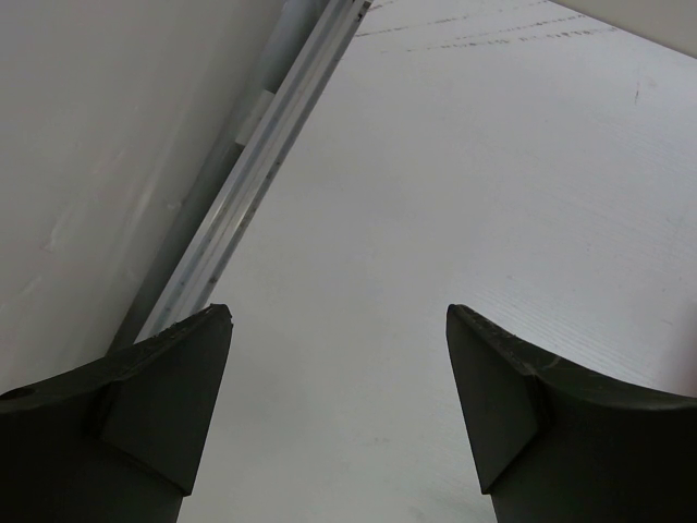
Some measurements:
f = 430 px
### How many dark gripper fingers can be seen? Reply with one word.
Two

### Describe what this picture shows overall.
The view looks down on a mostly bare, pale grey-white surface with some dark scuff marks near the top. A long ridged strip runs diagonally along its left side, next to a smooth, slightly shiny pale panel. Two dark gripper fingers reach in from the lower corners with nothing held between them.

### I want to know how far the spot at pixel [21, 365] is from the point located at [260, 154]. Give it in millimetres. No need to be exact. Number only.
281

### the depth at the point located at [260, 154] (millimetres)? No need to be exact. Number only.
444

### How far do you reckon the spot at pixel [35, 467] is from the spot at pixel [3, 289] (millimetres)? No need to be exact. Number only.
301

